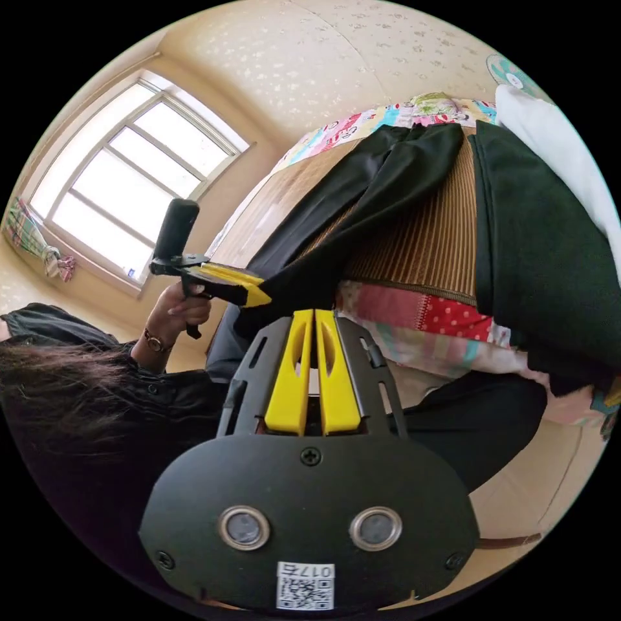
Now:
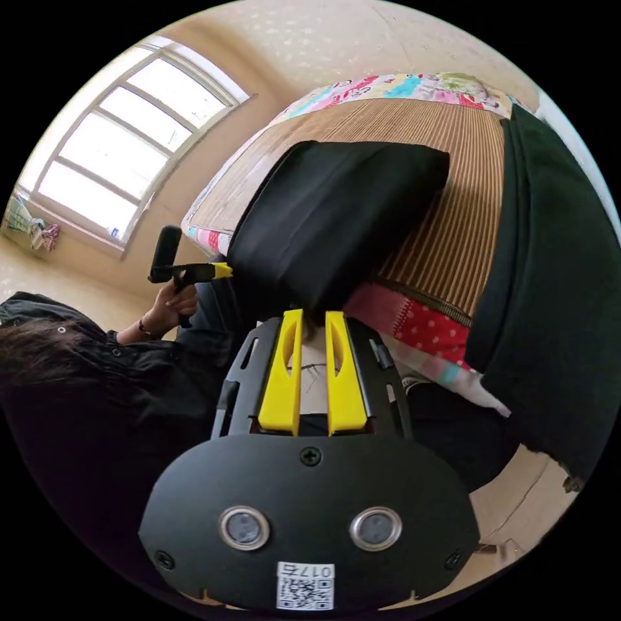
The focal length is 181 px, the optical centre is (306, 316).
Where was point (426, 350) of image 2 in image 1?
[448, 333]
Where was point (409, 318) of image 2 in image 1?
[430, 310]
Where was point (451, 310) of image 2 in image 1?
[460, 296]
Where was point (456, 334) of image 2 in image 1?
[469, 314]
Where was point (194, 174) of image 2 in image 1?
[204, 223]
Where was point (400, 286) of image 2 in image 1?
[416, 287]
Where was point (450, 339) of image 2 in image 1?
[465, 320]
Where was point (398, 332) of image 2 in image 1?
[423, 324]
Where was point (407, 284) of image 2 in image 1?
[421, 285]
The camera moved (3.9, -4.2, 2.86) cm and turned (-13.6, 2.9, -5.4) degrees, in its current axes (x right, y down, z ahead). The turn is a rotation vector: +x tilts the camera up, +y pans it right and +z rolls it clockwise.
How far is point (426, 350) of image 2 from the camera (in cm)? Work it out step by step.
In image 1: (448, 333)
Lens distortion: too large to triangulate
Depth by eye ≈ 16.1 cm
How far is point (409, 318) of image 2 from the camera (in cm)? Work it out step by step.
In image 1: (430, 310)
Lens distortion: too large to triangulate
Depth by eye ≈ 17.1 cm
